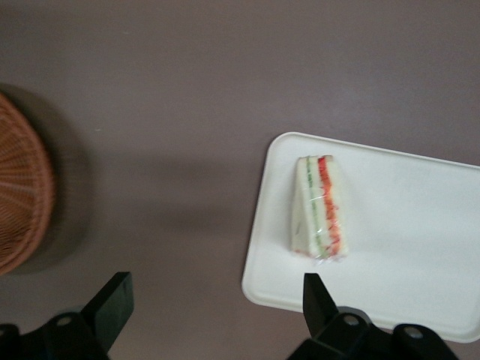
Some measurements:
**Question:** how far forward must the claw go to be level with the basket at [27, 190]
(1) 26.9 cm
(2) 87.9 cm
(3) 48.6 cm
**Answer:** (1)

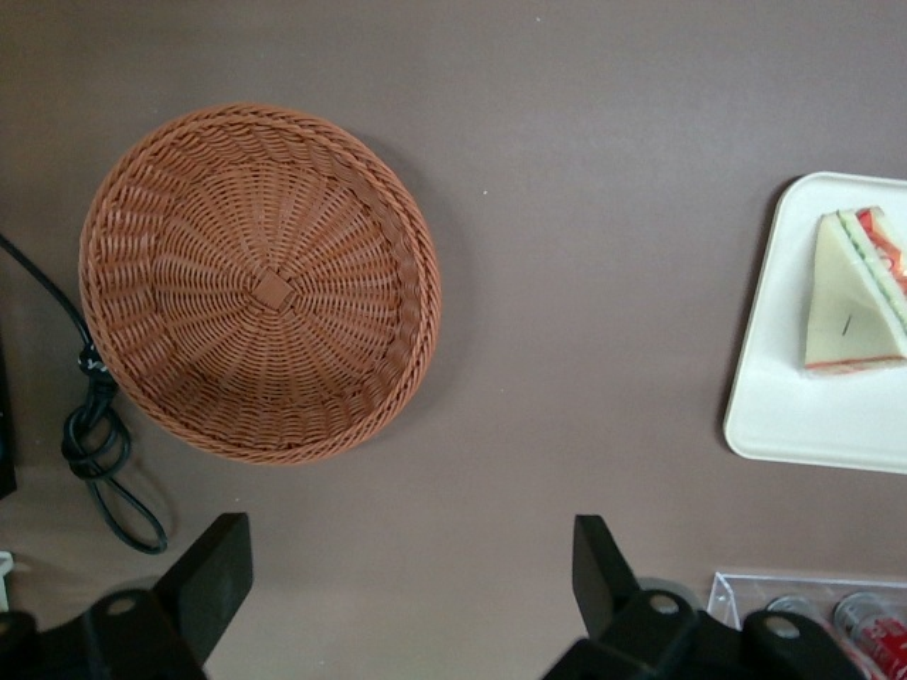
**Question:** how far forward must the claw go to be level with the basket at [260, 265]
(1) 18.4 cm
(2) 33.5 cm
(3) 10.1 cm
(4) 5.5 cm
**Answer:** (2)

